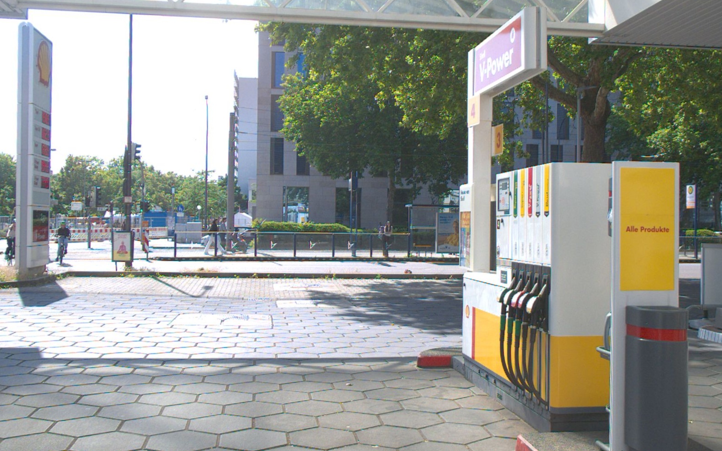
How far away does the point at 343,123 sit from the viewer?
53.5 metres

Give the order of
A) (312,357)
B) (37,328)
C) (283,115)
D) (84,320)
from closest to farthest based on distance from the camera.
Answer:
(312,357), (37,328), (84,320), (283,115)

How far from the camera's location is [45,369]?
301 inches

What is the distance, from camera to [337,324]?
38.6 ft

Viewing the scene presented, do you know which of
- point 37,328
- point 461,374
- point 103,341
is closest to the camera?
point 461,374

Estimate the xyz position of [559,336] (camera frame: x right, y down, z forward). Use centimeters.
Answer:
(142, 76, 530)

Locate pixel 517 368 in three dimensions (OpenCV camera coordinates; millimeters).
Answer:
(1284, 1115, 6102)

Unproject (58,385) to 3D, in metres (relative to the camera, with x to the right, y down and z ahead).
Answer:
(-2.84, 1.44, 7.00)

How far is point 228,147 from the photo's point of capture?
4021 cm

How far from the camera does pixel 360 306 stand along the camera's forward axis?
48.3 feet

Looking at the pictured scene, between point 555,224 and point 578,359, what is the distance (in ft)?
3.08

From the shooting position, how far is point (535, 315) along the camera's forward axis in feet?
18.1

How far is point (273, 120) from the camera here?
231 ft

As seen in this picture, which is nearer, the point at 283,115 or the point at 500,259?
the point at 500,259

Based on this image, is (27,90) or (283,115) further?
(283,115)

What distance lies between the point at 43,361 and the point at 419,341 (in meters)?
4.69

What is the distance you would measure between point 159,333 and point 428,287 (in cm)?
918

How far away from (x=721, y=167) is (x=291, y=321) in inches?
2182

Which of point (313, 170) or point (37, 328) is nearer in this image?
point (37, 328)

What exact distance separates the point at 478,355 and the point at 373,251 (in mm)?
33564

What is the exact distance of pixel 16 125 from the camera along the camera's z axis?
60.0ft

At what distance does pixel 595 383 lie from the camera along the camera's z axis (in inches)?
210

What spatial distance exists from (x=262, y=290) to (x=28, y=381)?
1056cm
